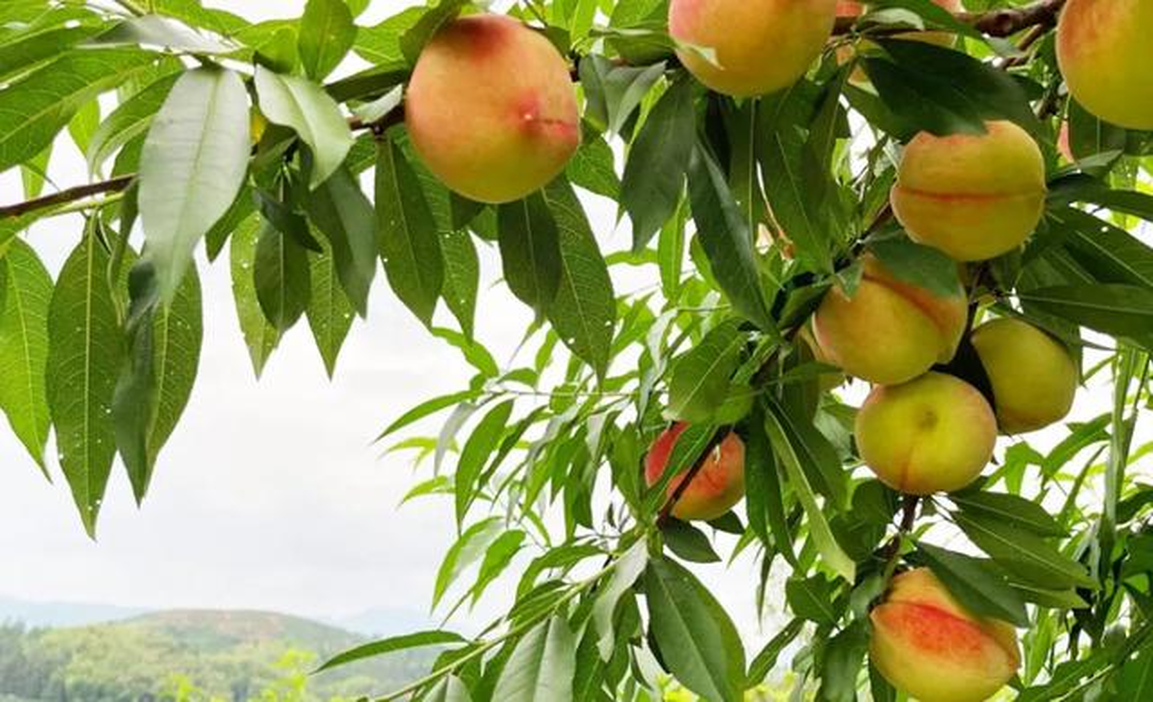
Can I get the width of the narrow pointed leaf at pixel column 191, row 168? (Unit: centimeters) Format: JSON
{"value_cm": 3.6}

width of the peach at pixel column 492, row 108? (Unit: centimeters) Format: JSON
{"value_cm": 6.6}

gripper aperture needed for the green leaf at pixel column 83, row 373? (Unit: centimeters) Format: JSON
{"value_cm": 3.3}

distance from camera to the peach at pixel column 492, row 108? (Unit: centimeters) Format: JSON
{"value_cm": 79.8}

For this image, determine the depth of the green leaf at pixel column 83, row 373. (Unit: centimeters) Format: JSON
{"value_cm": 93.4}

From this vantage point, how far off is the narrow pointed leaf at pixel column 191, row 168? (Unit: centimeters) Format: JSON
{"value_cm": 69.3}

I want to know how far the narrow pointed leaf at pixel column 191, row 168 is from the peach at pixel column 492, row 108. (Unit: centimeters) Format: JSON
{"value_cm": 14.7}

